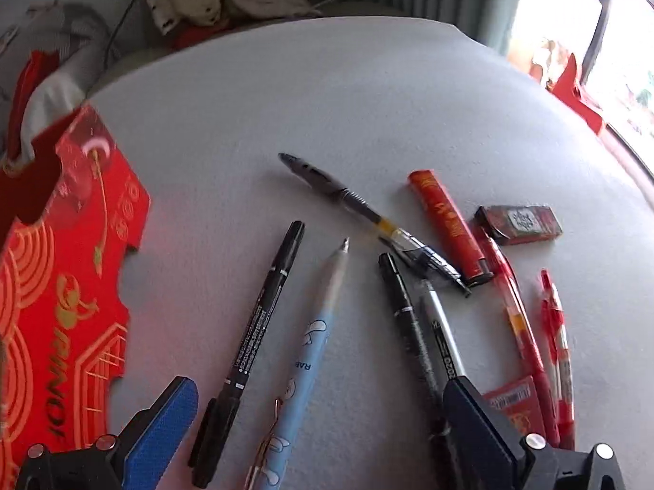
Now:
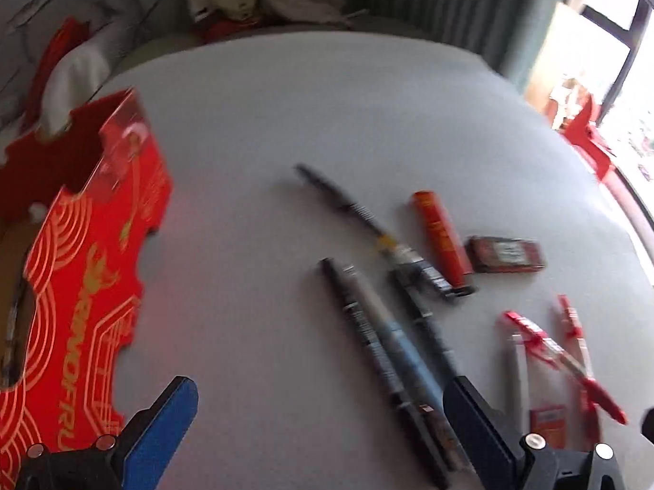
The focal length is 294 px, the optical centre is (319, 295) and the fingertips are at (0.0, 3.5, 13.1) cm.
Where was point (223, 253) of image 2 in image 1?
[209, 262]
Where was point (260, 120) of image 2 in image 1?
[237, 116]
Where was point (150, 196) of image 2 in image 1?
[123, 212]
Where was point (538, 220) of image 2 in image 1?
[544, 184]
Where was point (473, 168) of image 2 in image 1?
[468, 137]
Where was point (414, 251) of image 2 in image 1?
[418, 236]
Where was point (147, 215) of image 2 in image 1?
[122, 234]
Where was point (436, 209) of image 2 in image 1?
[437, 189]
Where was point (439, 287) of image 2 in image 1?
[449, 274]
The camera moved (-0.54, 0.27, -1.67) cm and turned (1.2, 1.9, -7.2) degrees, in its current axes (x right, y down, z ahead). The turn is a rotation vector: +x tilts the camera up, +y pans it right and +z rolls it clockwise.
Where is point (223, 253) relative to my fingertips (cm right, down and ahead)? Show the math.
Match in image 1: (209, 262)
Lens distortion: too large to triangulate
Estimated depth ≈ 15.9 cm
Right of the camera ≈ -5.4 cm
Down from the camera ≈ -2.4 cm
Offset = (right, down, depth) - fingertips = (-5.4, -2.4, 15.9) - (0.0, 3.5, 13.1) = (-5.4, -5.9, 2.8) cm
Is that point where the fingertips would close? no
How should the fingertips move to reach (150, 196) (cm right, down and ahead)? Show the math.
Match in image 1: (123, 212)
Lens distortion: too large to triangulate
Estimated depth ≈ 13.7 cm
Right of the camera ≈ -9.5 cm
Down from the camera ≈ -5.6 cm
Offset = (right, down, depth) - fingertips = (-9.5, -5.6, 13.7) - (0.0, 3.5, 13.1) = (-9.5, -9.1, 0.6) cm
Is that point where the fingertips would close? no
